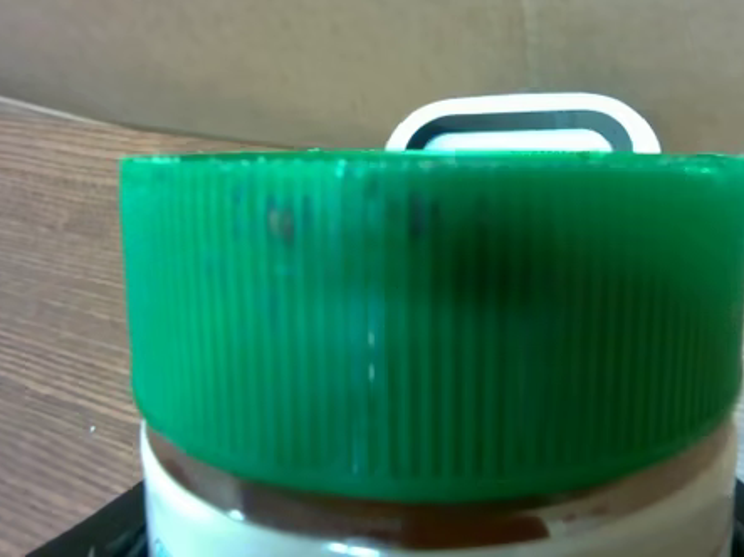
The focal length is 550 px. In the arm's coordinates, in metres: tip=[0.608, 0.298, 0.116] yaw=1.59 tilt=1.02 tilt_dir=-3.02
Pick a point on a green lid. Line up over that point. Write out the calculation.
Green lid: pixel (439, 324)
Going straight down, the gripper lands at: (448, 452)
Gap right in the picture ≈ 0.008 m
Gap up in the picture ≈ -0.001 m
Picture right, in the arm's axes = (cos(yaw), sin(yaw)) = (cos(1.59), sin(1.59)) = (-0.019, 1.000)
Picture up, in the arm's axes = (-sin(yaw), cos(yaw)) = (-1.000, -0.019)
Move = gap right * picture right + gap up * picture up = 0.008 * (-0.019, 1.000) + (-0.001) * (-1.000, -0.019) = (0.001, 0.008) m
New position = tip + move = (0.608, 0.298) + (0.001, 0.008) = (0.609, 0.306) m
Length of the move = sqrt(0.001^2 + 0.008^2) = 0.008 m
Lined up before the move (within 0.02 m)? 0.008 < 0.02, so yes
